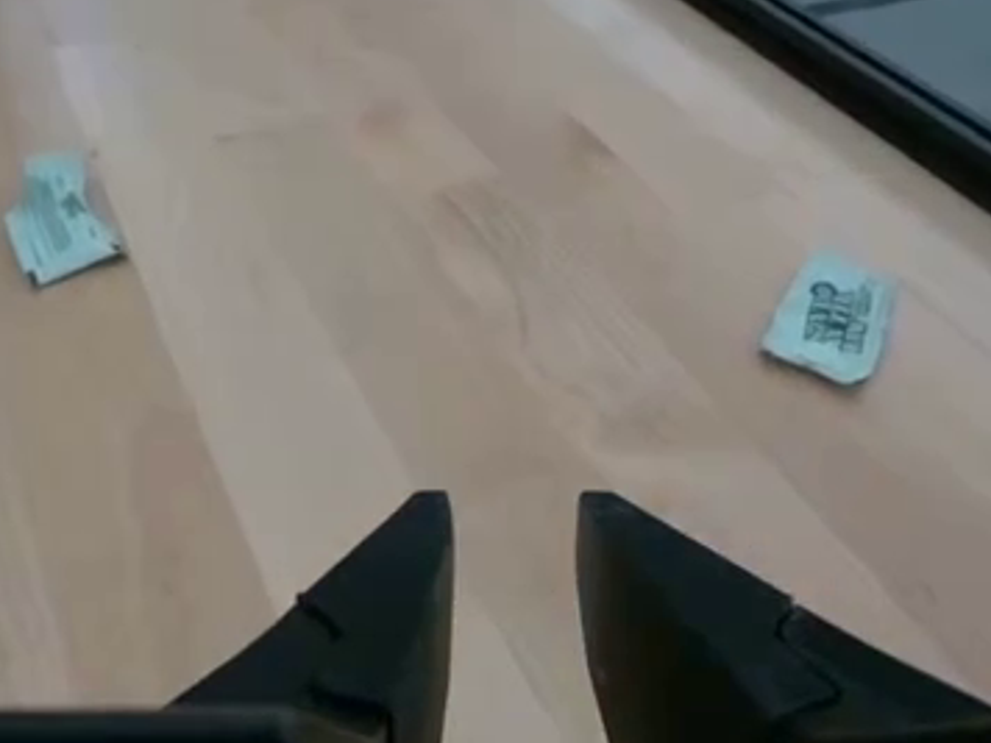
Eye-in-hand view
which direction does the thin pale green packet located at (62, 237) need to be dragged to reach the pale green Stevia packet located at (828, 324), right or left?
right

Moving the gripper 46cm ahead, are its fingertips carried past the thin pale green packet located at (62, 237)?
yes

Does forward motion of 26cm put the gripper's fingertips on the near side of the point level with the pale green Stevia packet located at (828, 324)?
no

